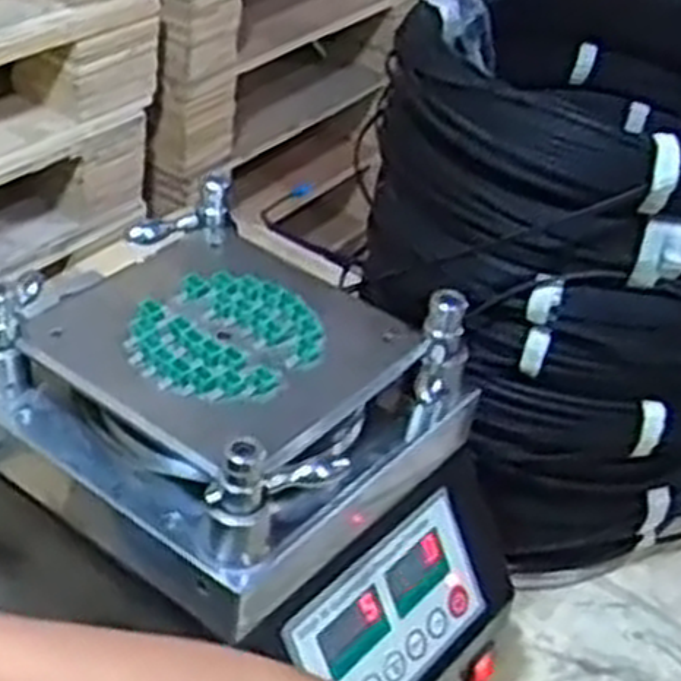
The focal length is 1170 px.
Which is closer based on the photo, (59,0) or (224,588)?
(224,588)

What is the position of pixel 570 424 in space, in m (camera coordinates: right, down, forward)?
(0.159, 0.059, 0.825)

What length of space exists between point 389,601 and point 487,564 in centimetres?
7.8

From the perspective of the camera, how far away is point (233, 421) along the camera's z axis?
1.961 feet

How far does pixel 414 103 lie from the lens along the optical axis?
2.592ft

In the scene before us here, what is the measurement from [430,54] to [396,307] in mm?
186

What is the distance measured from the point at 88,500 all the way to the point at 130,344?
87 millimetres

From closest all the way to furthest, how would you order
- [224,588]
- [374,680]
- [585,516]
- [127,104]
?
1. [224,588]
2. [374,680]
3. [585,516]
4. [127,104]

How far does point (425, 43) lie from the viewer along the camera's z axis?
0.79 metres

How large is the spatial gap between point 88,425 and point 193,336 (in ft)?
0.25

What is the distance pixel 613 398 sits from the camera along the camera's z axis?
2.655ft

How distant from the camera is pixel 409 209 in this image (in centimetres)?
80.9

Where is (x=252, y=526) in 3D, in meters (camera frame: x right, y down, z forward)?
(-0.043, 0.090, 0.560)

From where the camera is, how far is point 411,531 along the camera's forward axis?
27.08 inches

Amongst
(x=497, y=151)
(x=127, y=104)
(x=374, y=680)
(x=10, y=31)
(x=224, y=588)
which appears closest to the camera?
(x=224, y=588)

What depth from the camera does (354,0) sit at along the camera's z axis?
168.7 cm

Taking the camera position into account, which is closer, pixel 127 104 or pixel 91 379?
pixel 91 379

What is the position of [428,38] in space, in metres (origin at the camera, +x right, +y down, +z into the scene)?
(0.057, -0.196, 0.784)

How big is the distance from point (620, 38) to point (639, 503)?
37.2 centimetres

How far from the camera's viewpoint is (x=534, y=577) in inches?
36.19

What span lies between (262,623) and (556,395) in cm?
30.4

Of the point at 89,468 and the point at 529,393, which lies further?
the point at 529,393

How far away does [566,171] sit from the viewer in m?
0.73
